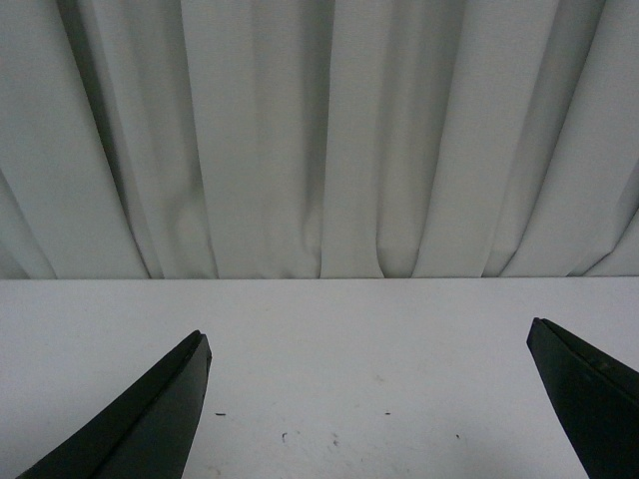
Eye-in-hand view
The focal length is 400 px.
Ranking point (293, 38) and point (561, 166) by depth, the farther comes out as point (561, 166).
In this image, the depth of point (124, 203) is roughly 46.1 cm.
Between point (471, 122) and point (584, 426), the one lying at greater depth is point (471, 122).
Straight-line distance, point (80, 323) to point (471, 122): 47.8 cm.
The real-world distance between point (591, 98) and point (293, 38) is approximately 28.7 cm.
The depth of point (591, 98) is 37.5 cm.
The direct distance between point (124, 203) and point (584, 426) works out to 48.1 cm.
